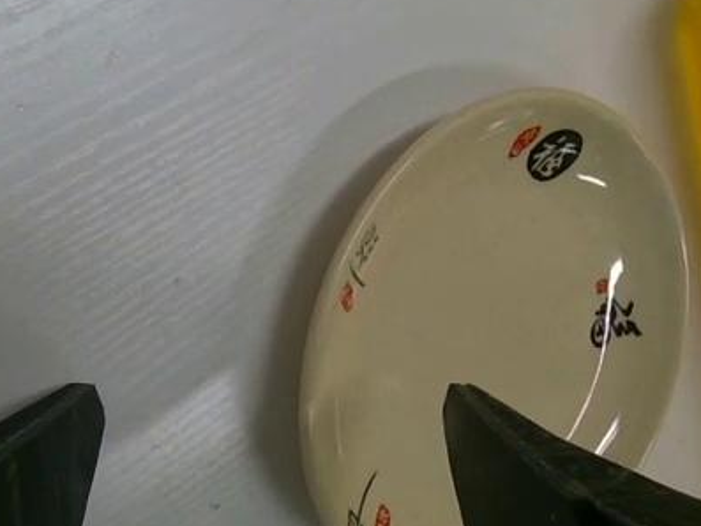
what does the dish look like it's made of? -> it looks like glazed ceramic, though it could be a glossy plastic like melamine.
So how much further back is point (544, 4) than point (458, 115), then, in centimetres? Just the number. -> 3.0
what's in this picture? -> a cream oval-looking plate with black and red character designs sits on a pale surface, with two dark gripper fingers at the bottom and a bit of something yellow at the top right.
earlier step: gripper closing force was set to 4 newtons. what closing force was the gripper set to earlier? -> it was set to 4 newtons.
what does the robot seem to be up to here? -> it seems to be lining up its gripper to grab the rim of the plate.
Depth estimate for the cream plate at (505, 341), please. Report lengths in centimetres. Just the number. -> 21.0
